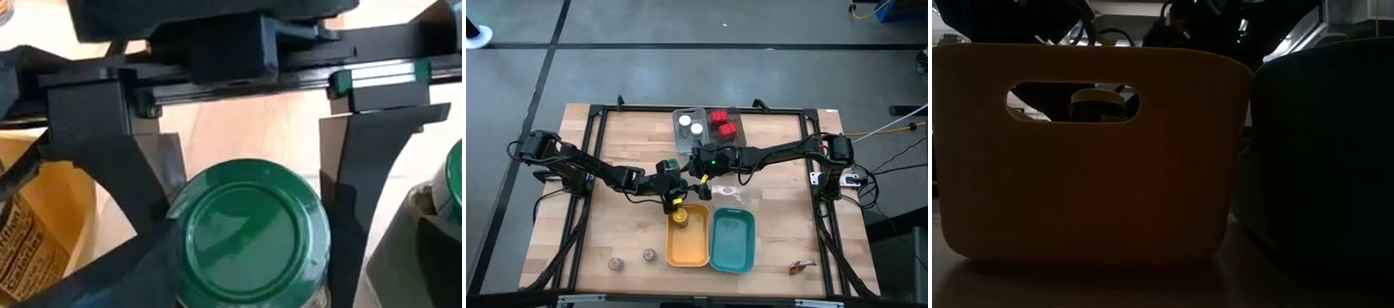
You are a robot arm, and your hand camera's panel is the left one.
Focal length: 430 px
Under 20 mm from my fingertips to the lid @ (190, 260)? no
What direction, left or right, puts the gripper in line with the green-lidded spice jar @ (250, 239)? left
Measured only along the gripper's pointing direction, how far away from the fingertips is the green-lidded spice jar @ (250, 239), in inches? 0.4 in
